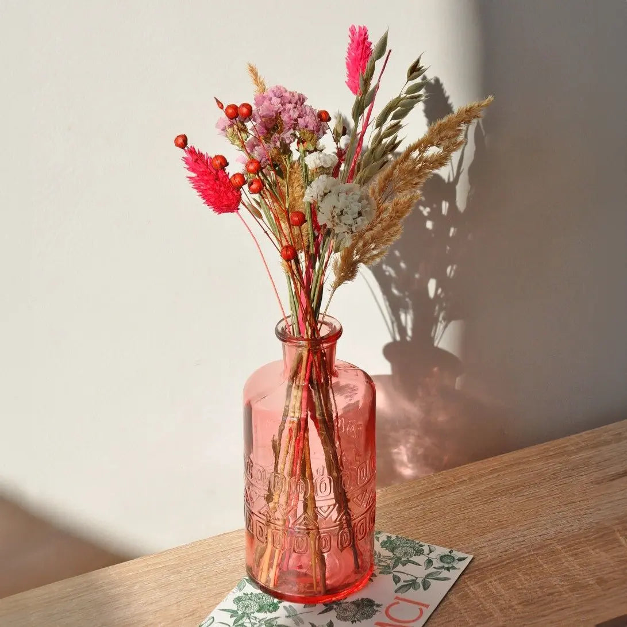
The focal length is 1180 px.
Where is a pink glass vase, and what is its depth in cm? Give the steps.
Pixel: (309, 471)
Edges: (309, 602), (324, 318)
Size in pixels = √((324 - 309)² + (602 - 318)²) = 284 px
Physical size ≈ 16.4 cm
Depth = focal length × physical size / size in pixels = 1180 × 16.4 / 284 = 68.1 cm
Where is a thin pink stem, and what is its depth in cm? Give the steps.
Pixel: (366, 123)
Edges: (347, 181), (388, 50)
Size in pixels = √((388 - 347)² + (181 - 50)²) = 137 px
Physical size ≈ 7.6 cm
Depth = focal length × physical size / size in pixels = 1180 × 7.6 / 137 = 65.5 cm
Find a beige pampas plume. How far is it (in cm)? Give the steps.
Pixel: (403, 190)
Edges: (331, 288), (489, 96)
Size in pixels = √((489 - 331)² + (288 - 96)²) = 249 px
Physical size ≈ 14.0 cm
Depth = focal length × physical size / size in pixels = 1180 × 14.0 / 249 = 66.3 cm
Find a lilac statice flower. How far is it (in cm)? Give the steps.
Pixel: (283, 122)
Edges: (246, 142), (315, 109)
Size in pixels = √((315 - 246)² + (142 - 109)²) = 76 px
Physical size ≈ 4.0 cm
Depth = focal length × physical size / size in pixels = 1180 × 4.0 / 76 = 62.1 cm
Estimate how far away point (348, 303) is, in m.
0.771
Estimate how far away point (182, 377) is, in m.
0.746
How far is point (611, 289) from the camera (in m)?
0.866
